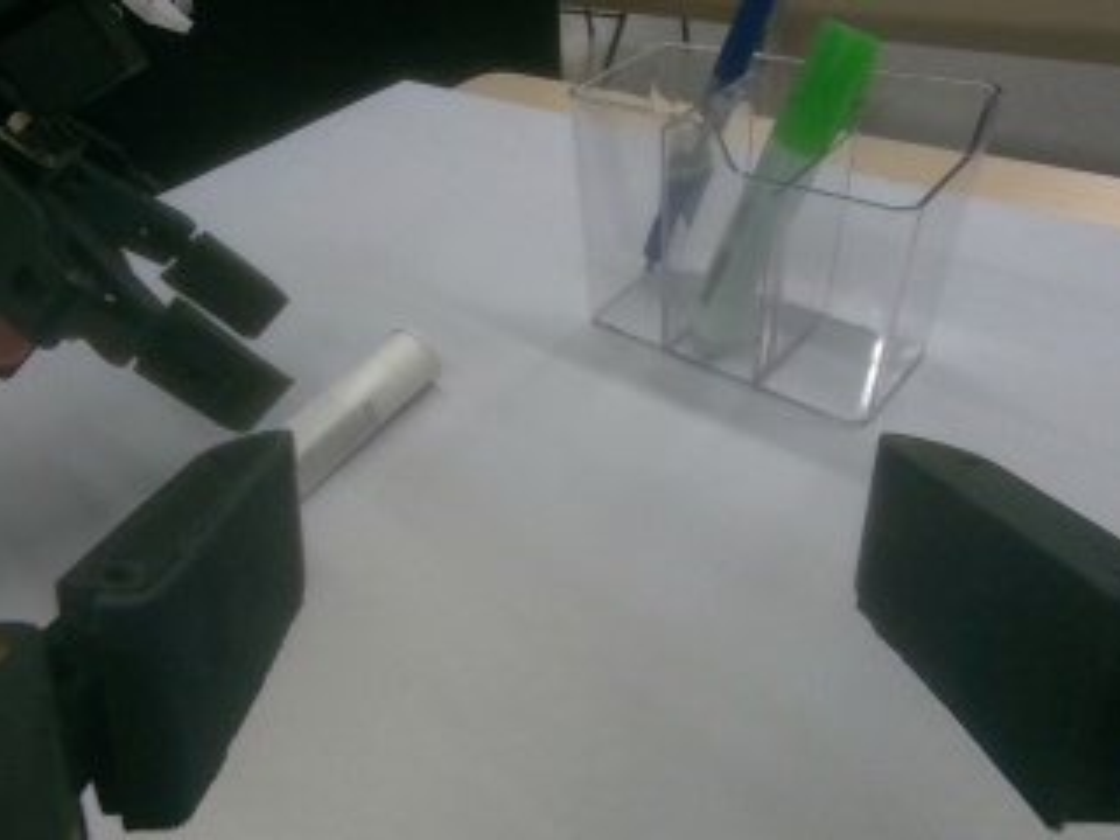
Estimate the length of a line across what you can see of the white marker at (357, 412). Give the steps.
True size ≈ 2.4 cm
Edges: (332, 385), (374, 431)
Size in the image = √((374 − 332)² + (431 − 385)²) = 62 px
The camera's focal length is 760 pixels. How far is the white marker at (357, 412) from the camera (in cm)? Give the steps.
Distance = focal length × true size / size in the image = 760 × 2.4 / 62 = 29.4 cm
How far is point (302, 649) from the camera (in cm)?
23.4
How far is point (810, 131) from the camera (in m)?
0.255
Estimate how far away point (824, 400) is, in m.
0.273
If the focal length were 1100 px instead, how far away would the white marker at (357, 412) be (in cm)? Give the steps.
Distance = focal length × true size / size in the image = 1100 × 2.4 / 62 = 42.6 cm
